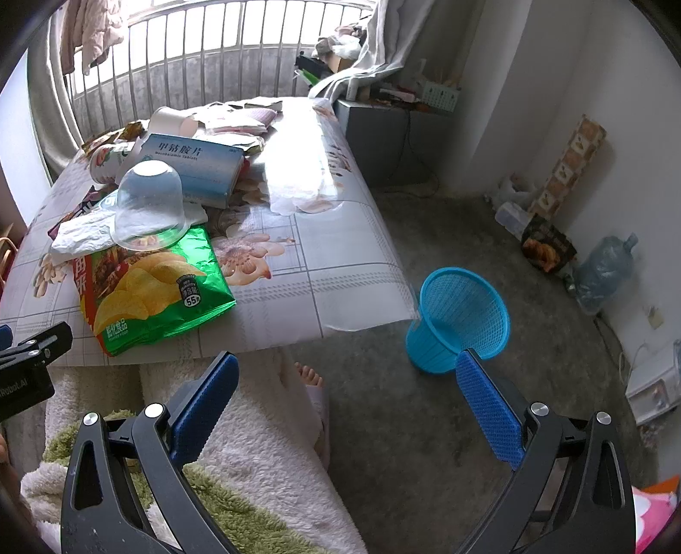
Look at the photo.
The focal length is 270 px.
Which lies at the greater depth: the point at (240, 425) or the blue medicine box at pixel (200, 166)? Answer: the blue medicine box at pixel (200, 166)
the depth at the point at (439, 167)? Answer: around 123.0 centimetres
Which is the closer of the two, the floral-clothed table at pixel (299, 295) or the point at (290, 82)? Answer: the floral-clothed table at pixel (299, 295)
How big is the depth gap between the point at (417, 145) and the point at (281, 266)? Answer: around 81.4 centimetres
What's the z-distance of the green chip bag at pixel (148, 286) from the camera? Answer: around 17.0 centimetres
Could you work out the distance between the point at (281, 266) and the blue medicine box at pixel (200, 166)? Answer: around 14.7 centimetres
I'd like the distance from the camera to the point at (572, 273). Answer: around 98.0 centimetres
